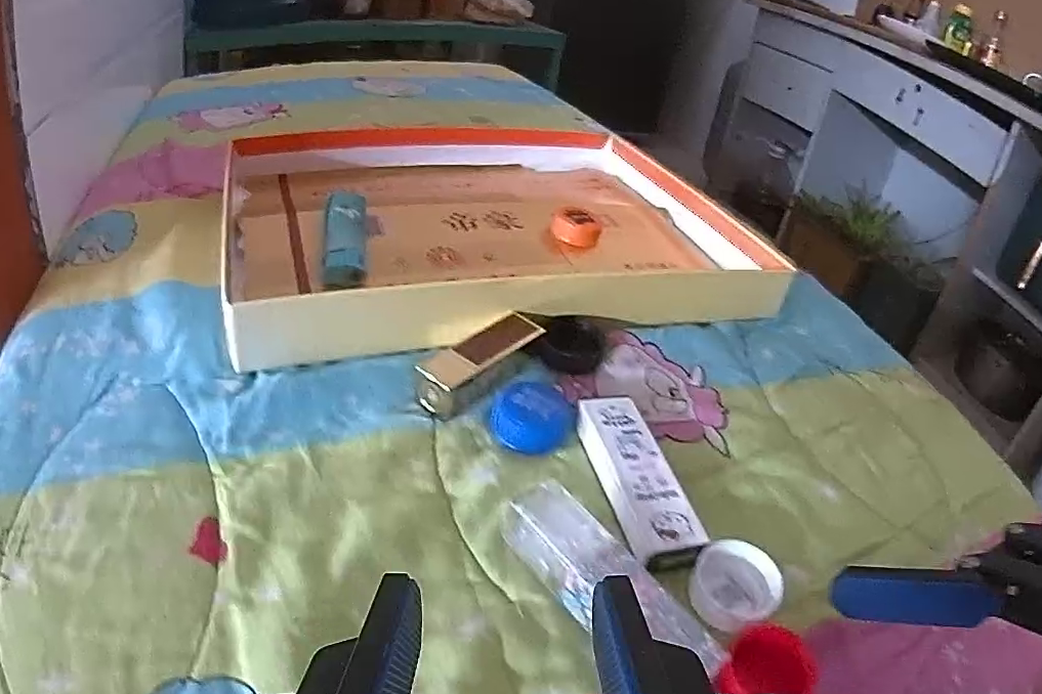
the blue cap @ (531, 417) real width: 3.1 cm
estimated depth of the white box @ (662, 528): 20.3 cm
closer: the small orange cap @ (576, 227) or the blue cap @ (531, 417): The blue cap
